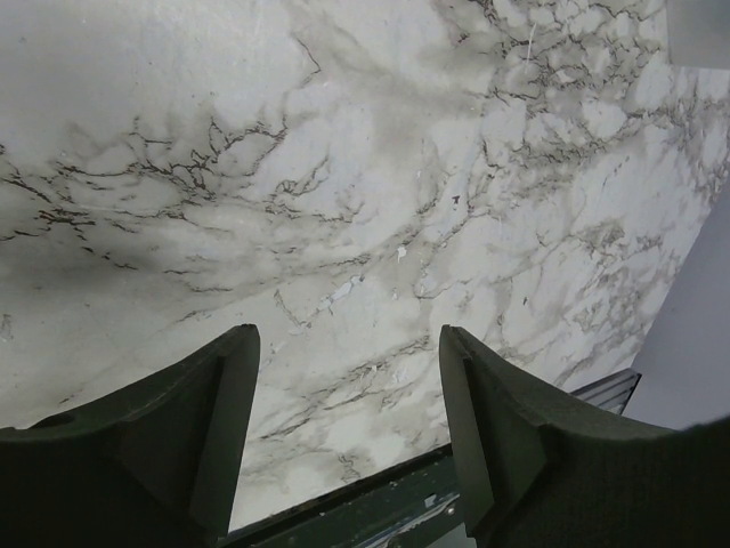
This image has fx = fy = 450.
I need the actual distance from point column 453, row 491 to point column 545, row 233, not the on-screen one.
roughly 274 mm
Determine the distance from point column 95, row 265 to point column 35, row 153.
roughly 39 mm
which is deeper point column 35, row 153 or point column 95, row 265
point column 95, row 265
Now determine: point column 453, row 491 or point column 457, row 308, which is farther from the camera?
point column 453, row 491
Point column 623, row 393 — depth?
roughly 743 mm
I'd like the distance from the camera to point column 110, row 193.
roughly 145 mm
